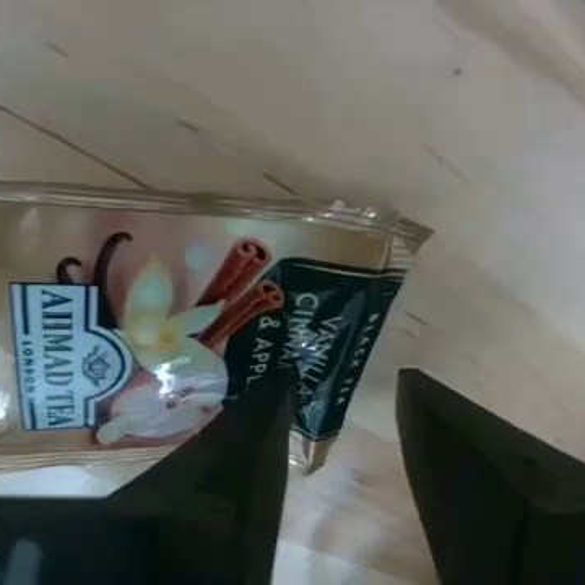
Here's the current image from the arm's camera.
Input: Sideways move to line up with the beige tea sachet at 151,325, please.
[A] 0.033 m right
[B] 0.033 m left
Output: [B]
